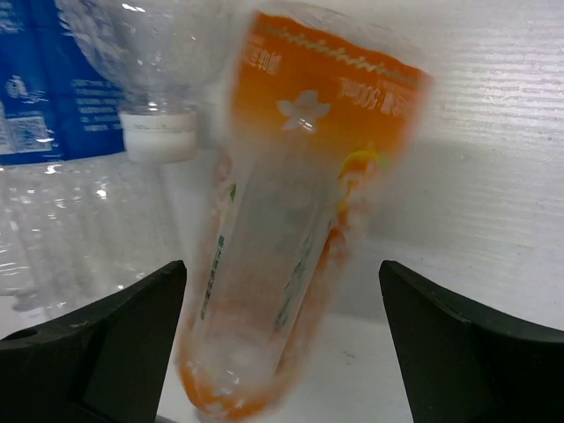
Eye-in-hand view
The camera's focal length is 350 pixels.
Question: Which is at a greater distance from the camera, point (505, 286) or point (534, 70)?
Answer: Point (505, 286).

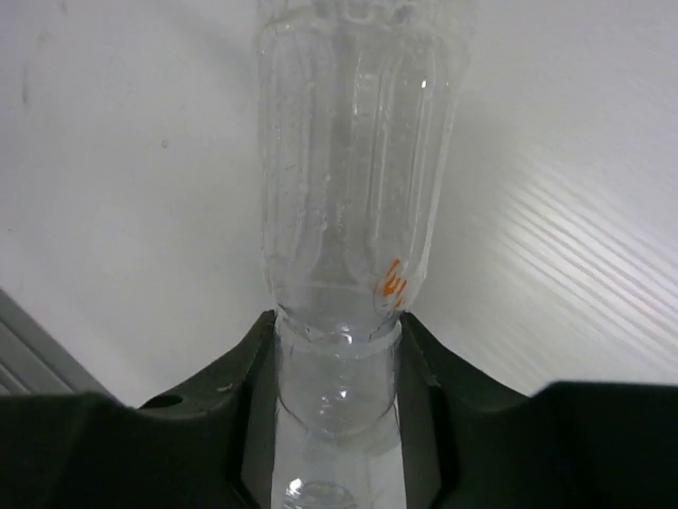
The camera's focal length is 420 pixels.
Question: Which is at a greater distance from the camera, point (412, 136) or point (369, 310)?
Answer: Point (412, 136).

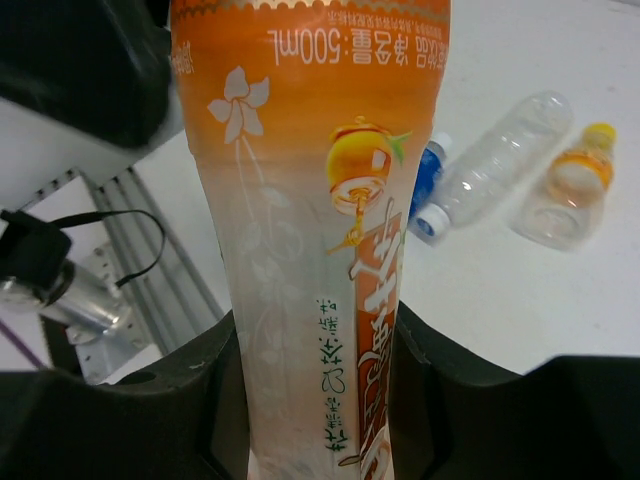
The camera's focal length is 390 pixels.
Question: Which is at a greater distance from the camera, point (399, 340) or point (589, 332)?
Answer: Point (589, 332).

